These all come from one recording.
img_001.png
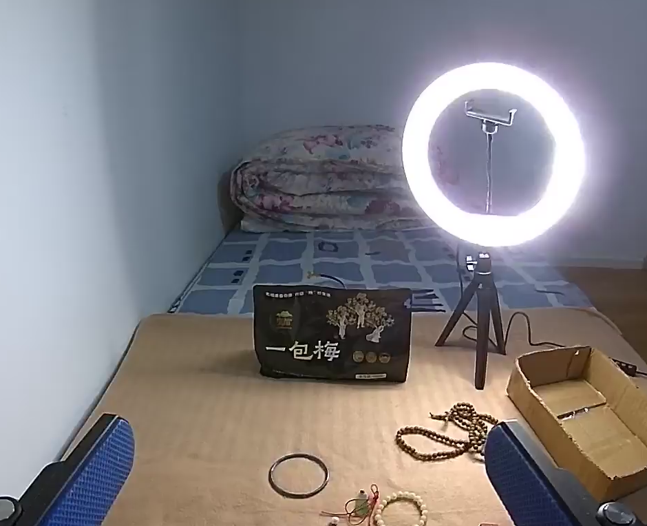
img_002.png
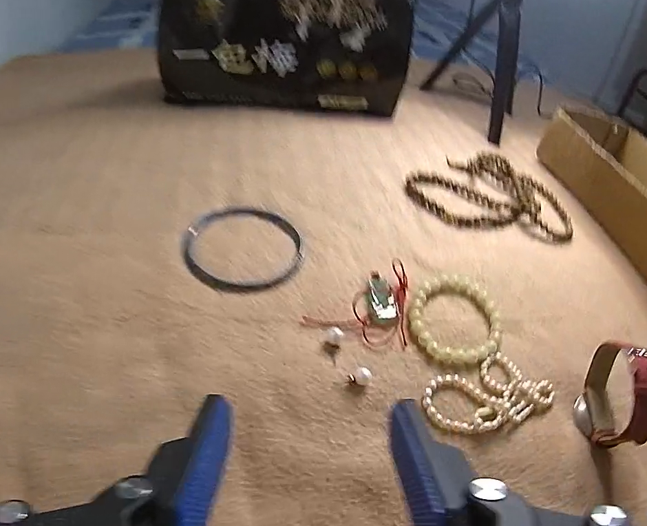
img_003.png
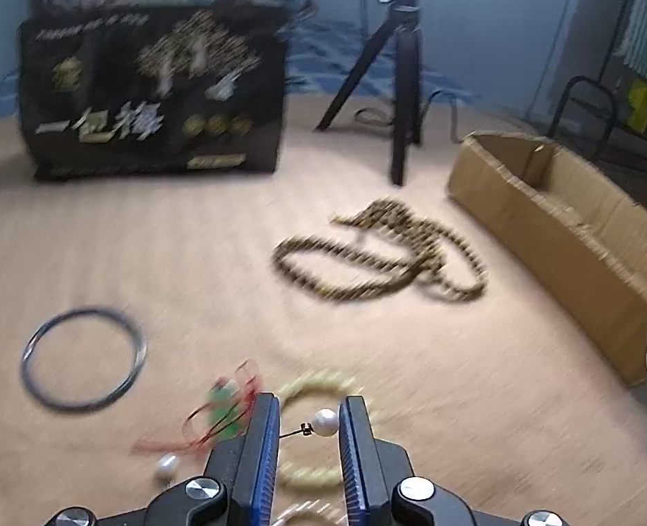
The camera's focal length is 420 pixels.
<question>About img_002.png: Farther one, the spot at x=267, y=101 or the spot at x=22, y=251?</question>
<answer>spot at x=267, y=101</answer>
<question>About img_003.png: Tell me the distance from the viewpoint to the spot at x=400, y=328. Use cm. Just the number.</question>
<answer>25.2</answer>
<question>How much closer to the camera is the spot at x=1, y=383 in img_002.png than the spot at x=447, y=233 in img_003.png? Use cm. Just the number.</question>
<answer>17.3</answer>
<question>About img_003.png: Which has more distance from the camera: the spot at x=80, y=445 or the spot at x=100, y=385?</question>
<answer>spot at x=100, y=385</answer>
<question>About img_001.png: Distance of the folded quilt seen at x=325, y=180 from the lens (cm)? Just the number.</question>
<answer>133.4</answer>
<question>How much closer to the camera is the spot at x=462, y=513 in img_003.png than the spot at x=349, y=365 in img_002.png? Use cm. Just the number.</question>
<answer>13.8</answer>
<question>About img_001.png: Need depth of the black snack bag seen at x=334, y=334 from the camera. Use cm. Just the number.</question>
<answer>62.1</answer>
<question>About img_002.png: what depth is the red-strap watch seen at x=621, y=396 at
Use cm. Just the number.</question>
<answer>21.4</answer>
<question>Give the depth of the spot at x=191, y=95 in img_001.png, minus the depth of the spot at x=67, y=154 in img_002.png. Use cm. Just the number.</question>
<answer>74.7</answer>
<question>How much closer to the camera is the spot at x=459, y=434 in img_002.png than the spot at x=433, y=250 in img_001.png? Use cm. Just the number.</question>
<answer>103.4</answer>
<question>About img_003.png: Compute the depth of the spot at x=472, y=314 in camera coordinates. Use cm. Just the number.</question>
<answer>27.3</answer>
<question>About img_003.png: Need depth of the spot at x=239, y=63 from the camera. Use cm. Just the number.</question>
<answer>31.8</answer>
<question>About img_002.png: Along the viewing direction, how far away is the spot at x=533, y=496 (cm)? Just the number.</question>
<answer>16.7</answer>
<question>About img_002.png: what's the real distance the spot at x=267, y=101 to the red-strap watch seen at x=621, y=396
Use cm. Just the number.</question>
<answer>37.8</answer>
